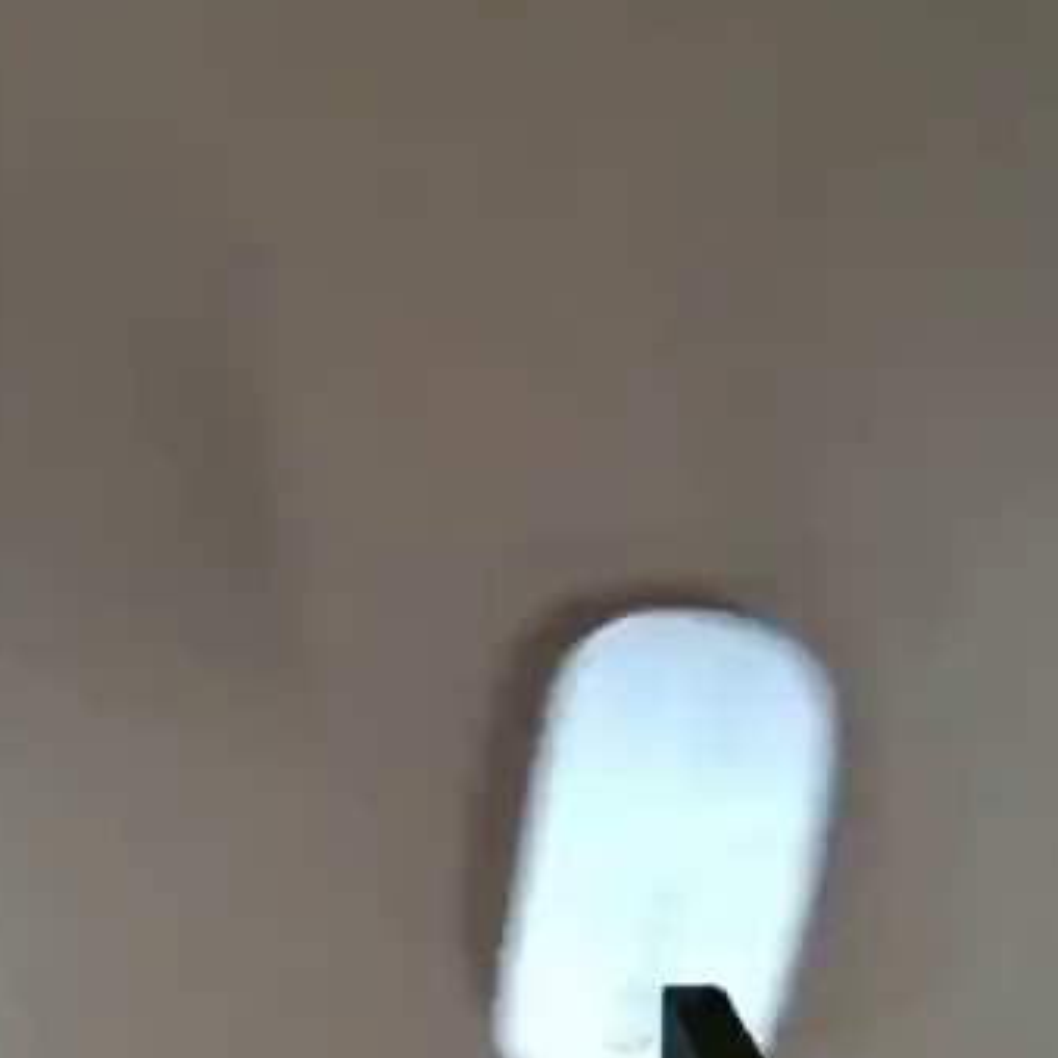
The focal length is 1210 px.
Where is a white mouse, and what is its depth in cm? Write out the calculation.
Location: (672, 847)
Edges: (523, 833), (818, 885)
Span in pixels = sqrt((818 - 523)^2 + (885 - 833)^2) = 300 px
True span ≈ 6.5 cm
Distance = focal length * true span / span in pixels = 1210 * 6.5 / 300 = 26.2 cm
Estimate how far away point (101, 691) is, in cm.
28.1
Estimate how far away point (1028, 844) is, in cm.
26.8
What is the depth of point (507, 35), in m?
0.258
